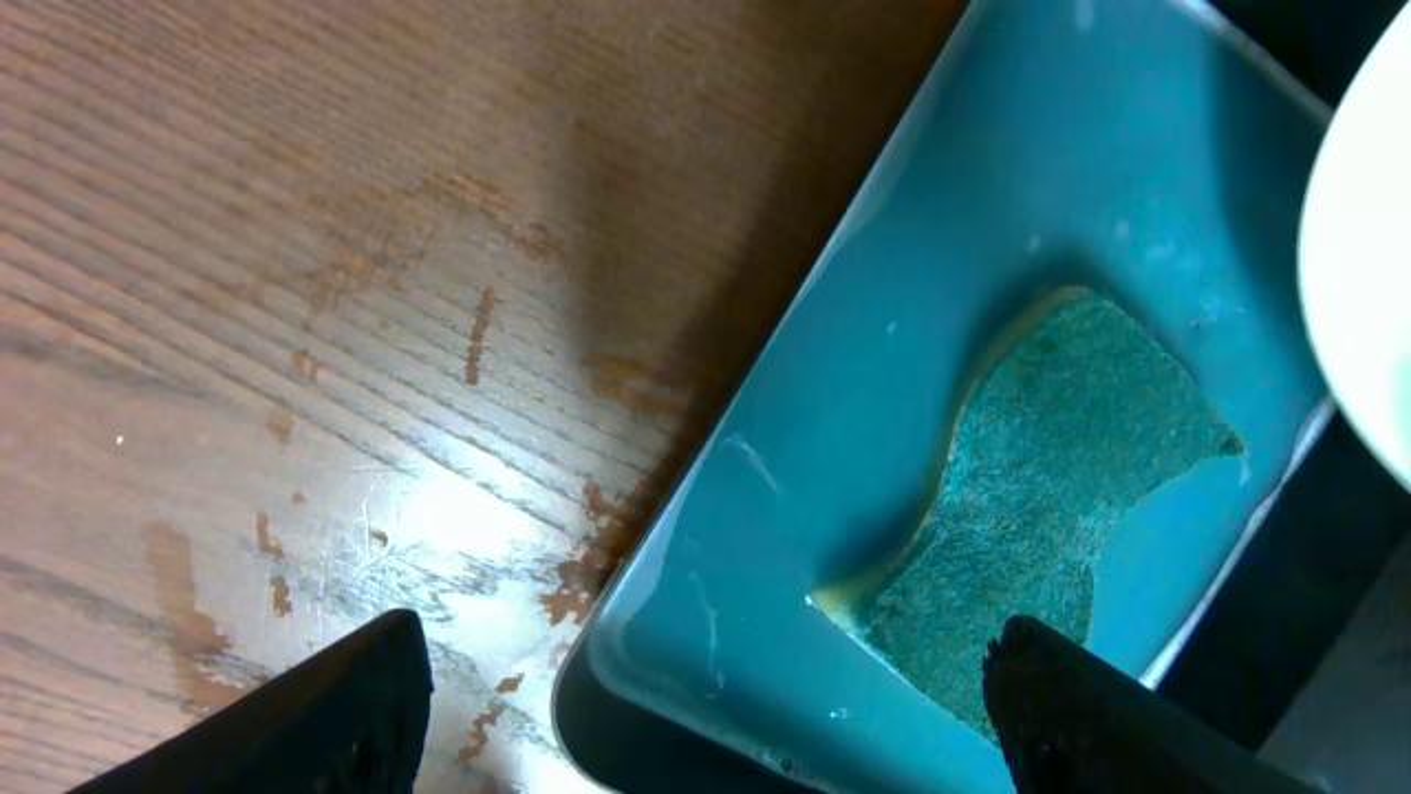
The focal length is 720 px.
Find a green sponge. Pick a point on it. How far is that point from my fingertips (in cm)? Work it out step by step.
Where the fingertips would meet: at (701, 651), depth ≈ 9.5 cm
Green sponge: at (1085, 422), depth ≈ 19.0 cm
Forward = object depth - fingertip depth = 19.0 - 9.5 = 9.5 cm
Right of the fingertips ≈ 10.2 cm
Down from the fingertips ≈ -2.7 cm
Straight-line distance = √(forward² + right² + down²) = √(9.5² + 10.2² + (-2.7)²) = 14.2 cm
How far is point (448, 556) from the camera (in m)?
0.20
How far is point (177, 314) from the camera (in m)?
0.18
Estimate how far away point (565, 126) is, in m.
0.19
